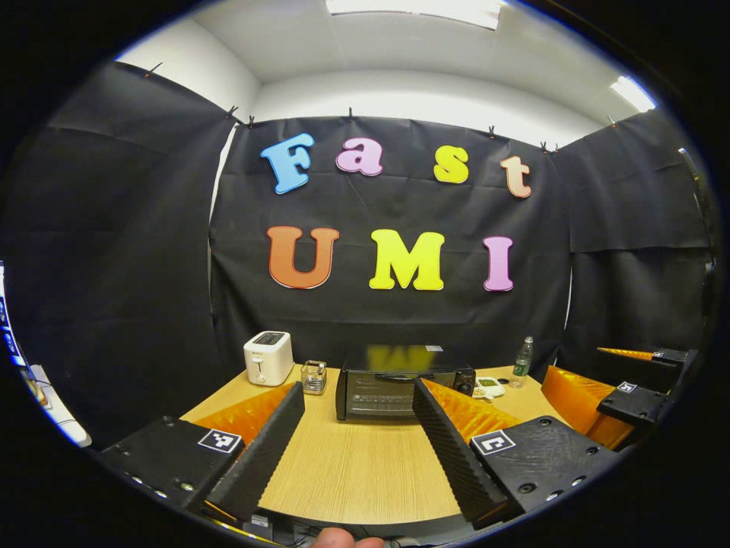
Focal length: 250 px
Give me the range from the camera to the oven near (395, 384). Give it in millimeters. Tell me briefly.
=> Looks like 480 mm.
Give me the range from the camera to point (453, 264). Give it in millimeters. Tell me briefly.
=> Looks like 988 mm.
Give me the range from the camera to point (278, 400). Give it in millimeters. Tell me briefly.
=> Looks like 107 mm.
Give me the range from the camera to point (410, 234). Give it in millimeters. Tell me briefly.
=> Looks like 1003 mm.
